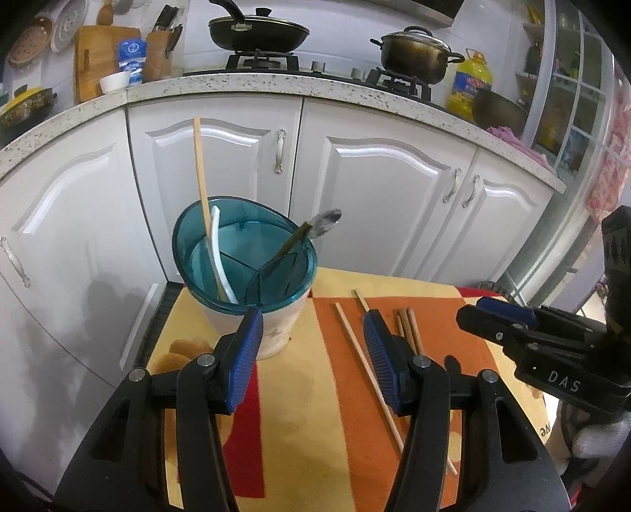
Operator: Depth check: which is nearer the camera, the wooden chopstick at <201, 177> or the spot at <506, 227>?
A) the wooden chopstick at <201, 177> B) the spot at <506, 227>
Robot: A
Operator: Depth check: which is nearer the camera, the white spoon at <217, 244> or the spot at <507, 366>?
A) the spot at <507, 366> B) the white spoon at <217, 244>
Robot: B
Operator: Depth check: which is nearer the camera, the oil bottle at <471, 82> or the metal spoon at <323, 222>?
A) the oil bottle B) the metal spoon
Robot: B
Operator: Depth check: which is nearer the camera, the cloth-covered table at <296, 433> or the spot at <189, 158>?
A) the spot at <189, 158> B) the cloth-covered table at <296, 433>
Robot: B
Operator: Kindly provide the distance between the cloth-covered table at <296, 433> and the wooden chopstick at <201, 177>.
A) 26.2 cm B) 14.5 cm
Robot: A
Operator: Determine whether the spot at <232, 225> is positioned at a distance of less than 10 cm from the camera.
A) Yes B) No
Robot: B
